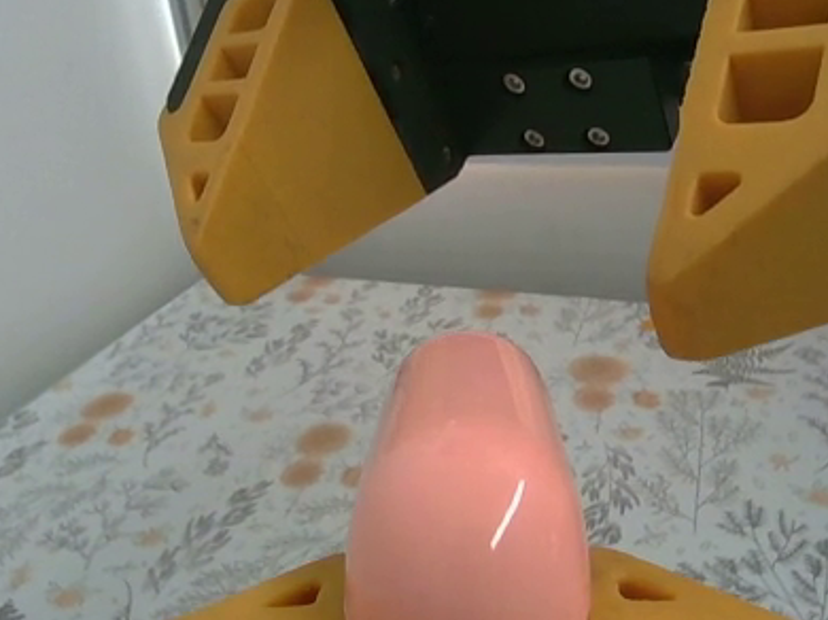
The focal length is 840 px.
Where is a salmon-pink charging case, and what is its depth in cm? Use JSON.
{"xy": [466, 555], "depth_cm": 6.6}
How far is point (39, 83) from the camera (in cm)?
72.9
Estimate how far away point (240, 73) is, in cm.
15.8
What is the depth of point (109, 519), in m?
0.55
